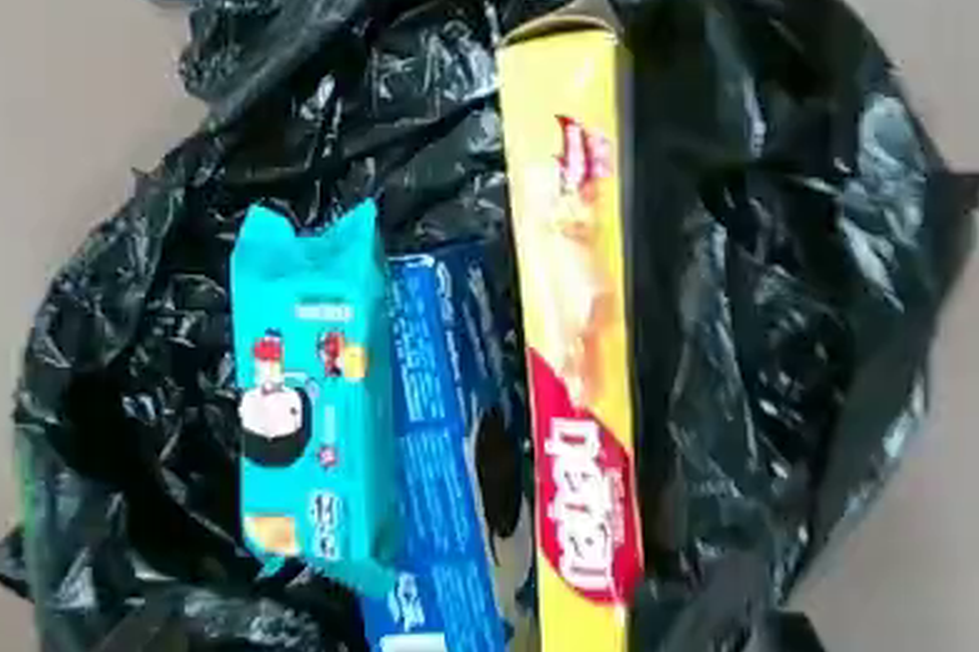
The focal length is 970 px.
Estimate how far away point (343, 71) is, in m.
0.37
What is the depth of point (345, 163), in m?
0.39
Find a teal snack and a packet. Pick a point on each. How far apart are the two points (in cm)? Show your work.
Teal snack: at (310, 296), depth ≈ 30.5 cm
Packet: at (560, 66), depth ≈ 27.4 cm
Offset across the image ≈ 10.1 cm
Depth offset = 30.5 - 27.4 = 3.1 cm
Straight-line distance = √(offset across the image² + depth offset²) = √(10.1² + 3.1²) = 10.6 cm
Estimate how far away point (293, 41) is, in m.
0.36
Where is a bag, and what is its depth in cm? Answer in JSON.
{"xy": [800, 216], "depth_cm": 29.3}
